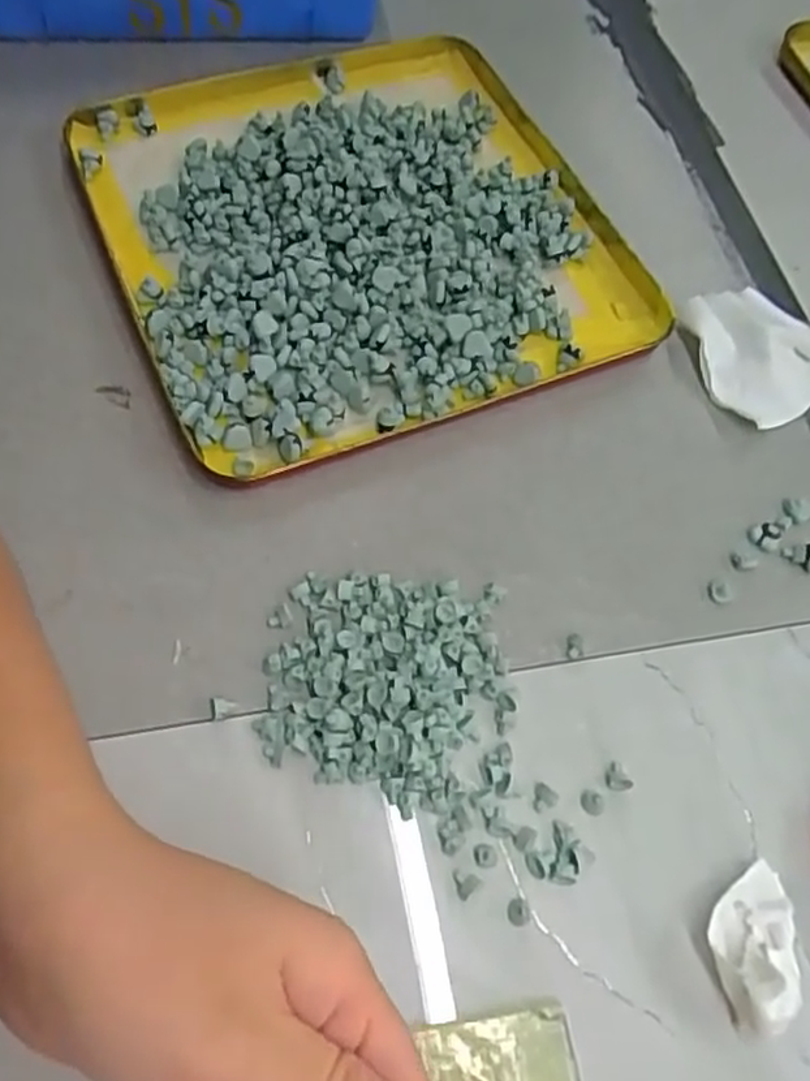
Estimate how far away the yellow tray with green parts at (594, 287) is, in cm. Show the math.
Endpoints: (128, 310), (565, 161)
Actual size ≈ 23.3 cm
Apparent size = sqrt((565 - 128)^2 + (310 - 161)^2) = 462 px
Focal length ≈ 830 px
Distance = focal length * actual size / apparent size = 830 * 23.3 / 462 = 41.9 cm
